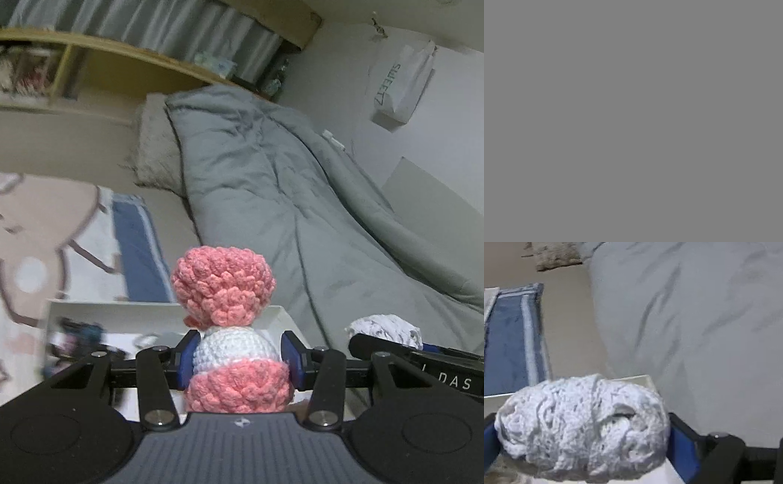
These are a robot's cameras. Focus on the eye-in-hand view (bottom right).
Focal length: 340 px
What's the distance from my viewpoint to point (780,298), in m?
0.288 m
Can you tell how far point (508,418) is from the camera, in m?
0.116 m
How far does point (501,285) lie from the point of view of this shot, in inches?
26.4 in
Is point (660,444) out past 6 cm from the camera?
Yes
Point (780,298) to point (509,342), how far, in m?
0.375 m
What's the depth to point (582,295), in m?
0.623 m
